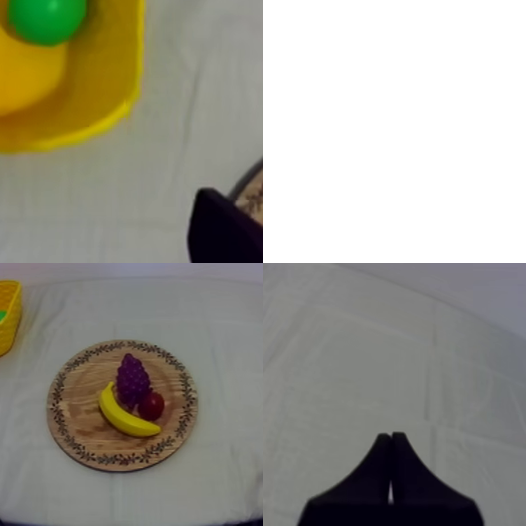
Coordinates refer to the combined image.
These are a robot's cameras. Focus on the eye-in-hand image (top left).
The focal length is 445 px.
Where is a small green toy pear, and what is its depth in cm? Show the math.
Pixel: (47, 4)
Opposite edges: (7, 10), (86, 1)
Apparent span = √((86 − 7)² + (10 − 1)²) = 80 px
Actual span ≈ 6.7 cm
Distance = focal length × actual span / apparent span = 445 × 6.7 / 80 = 37.3 cm
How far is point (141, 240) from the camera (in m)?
0.417
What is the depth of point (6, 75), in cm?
39.1
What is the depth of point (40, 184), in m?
0.413
